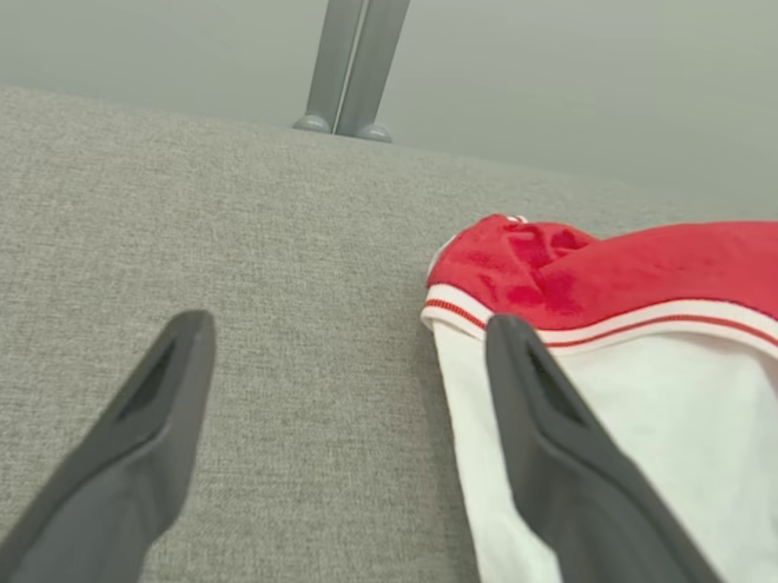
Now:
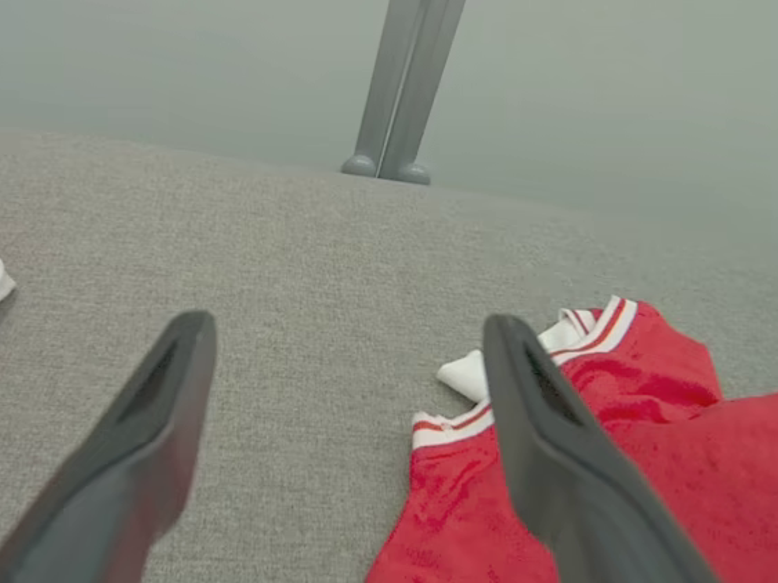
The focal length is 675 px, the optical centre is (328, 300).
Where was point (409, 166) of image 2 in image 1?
[368, 128]
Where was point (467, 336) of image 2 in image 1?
[430, 329]
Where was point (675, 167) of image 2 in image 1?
[660, 129]
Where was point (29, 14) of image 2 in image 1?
out of view
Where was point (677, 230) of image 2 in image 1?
[678, 194]
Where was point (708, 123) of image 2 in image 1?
[697, 79]
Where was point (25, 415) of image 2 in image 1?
out of view
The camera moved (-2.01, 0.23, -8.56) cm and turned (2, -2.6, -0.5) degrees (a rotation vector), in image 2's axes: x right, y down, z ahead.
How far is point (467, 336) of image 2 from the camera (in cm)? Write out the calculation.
Same point in image 1: (430, 329)
Lens distortion: small
Without the rotation = (430, 329) rotated by (-2, 2.6, 0.5) degrees = (461, 354)
Shift in y = 354 - 336 = 18 px
Pixels from centre = 354 - 300 = 54 px
Depth = (focal length × move down - pixels from centre × move ahead) / shift = (675 × 0.23 - 54 × (-8.56)) / 18 = (155.25 - (-462.24)) / 18 = 617.49 / 18 = 34.3 cm
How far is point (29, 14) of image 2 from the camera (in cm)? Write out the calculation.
Same point in image 1: out of view, so can't triangulate
Depth ≈ 65.6 cm
